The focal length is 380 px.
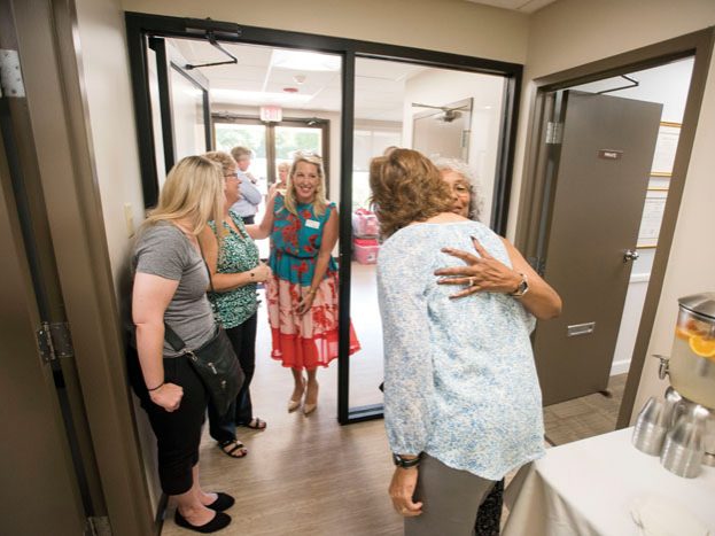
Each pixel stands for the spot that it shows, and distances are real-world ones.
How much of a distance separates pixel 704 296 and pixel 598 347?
189 cm

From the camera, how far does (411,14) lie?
6.21 feet

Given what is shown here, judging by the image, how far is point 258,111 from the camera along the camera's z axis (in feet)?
19.7

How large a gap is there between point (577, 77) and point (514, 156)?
1.66 feet

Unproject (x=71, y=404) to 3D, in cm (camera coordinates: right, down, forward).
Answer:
(-92, 44, 125)

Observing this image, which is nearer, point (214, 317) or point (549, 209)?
point (214, 317)

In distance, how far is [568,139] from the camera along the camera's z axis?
7.17 ft

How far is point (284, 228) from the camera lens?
215cm

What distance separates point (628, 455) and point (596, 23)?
179 centimetres

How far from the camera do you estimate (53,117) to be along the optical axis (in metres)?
1.07

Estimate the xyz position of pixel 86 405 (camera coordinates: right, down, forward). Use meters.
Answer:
(-0.88, 0.45, 1.27)

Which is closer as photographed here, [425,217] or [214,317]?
[425,217]

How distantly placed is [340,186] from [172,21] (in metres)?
0.99

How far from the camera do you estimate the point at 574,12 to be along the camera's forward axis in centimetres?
182

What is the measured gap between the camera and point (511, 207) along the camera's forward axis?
2.31 meters

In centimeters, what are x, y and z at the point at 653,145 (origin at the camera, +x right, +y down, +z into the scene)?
(191, -79, 245)

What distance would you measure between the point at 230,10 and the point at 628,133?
235 centimetres

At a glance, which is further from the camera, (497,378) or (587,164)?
(587,164)

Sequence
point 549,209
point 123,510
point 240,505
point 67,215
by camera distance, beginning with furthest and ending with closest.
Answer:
point 549,209
point 240,505
point 123,510
point 67,215

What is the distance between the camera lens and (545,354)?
2.49 meters

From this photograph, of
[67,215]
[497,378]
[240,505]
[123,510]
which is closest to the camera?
[497,378]

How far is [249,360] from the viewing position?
6.85 ft

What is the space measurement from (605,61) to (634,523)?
1.78 m
